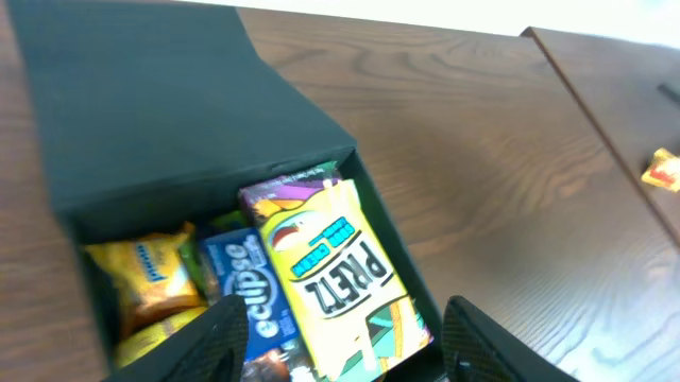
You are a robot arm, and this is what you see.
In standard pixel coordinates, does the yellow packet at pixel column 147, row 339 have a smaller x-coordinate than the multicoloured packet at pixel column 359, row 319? yes
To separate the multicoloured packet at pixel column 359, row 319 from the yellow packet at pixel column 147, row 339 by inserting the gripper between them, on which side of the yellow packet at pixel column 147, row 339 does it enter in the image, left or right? right
